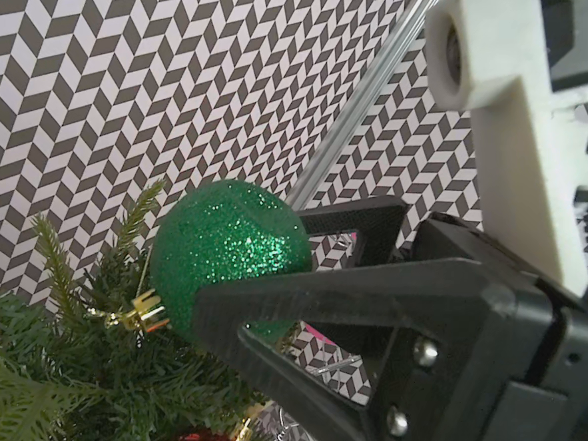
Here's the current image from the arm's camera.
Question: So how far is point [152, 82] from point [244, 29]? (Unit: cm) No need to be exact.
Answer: Approx. 14 cm.

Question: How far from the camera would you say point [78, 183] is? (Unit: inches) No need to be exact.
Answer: Approx. 20 in.

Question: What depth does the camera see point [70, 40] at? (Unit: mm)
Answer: Approx. 405 mm.

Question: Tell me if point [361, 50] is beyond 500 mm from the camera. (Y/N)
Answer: Y.

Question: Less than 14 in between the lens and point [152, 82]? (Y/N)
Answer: N.

